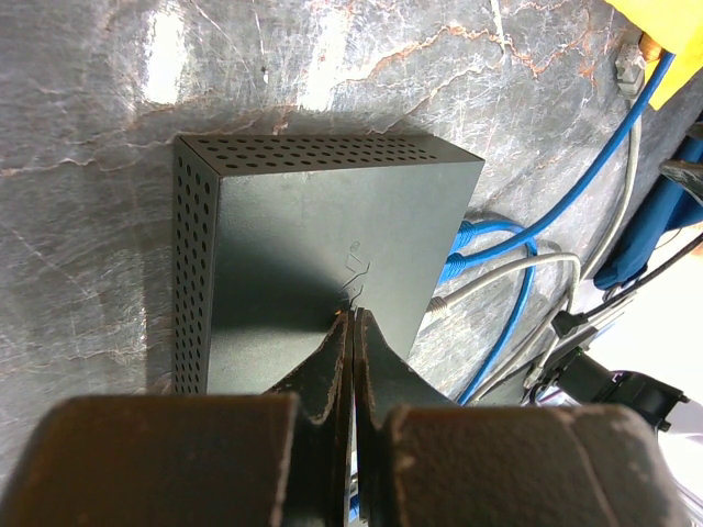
Prompt: What's the z-distance of pixel <40, 250> from the camera in mm? A rough figure will do.
Response: Roughly 98 mm.

Prompt: Kindly provide the distance between pixel <159, 277> and pixel <241, 477>. Report lengths in mm. A rough figure will do.
Response: Roughly 105 mm.

Prompt: what is distance between pixel <591, 19> and pixel <40, 250>
Report lengths in mm. A rough figure will do.
Response: Roughly 230 mm.

Prompt: Depth of pixel <241, 477> from the viewer in mm? A rough figure will do.
Response: Roughly 30 mm.

Prompt: Say the depth of pixel <159, 277>. Report lengths in mm. A rough figure will do.
Response: Roughly 123 mm.

Prompt: Which is the more distant of pixel <591, 19> and pixel <204, 223>?
Response: Pixel <591, 19>.

